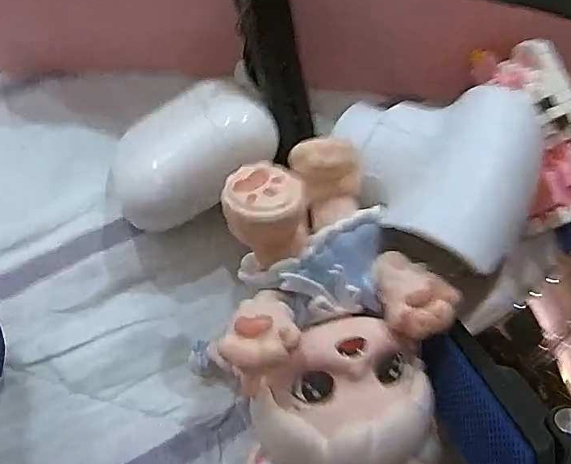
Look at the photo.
What distance is pixel (454, 189) from the camera at? Answer in centimeters. 9.7
What's the camera-distance offset of pixel (343, 90) beyond pixel (523, 151)? Answer in centimeters. 5.4
Which lies at a shorter distance from the camera: pixel (513, 136) or pixel (510, 8)? pixel (513, 136)
Please compute the straight-line distance between pixel (523, 151) and pixel (343, 90). Answer in centimeters. 7.2
What depth would a depth sensor at the camera report for pixel (465, 386)? Answer in centimeters. 9.1
Under 5 cm from the camera, pixel (472, 201)? True or false? false
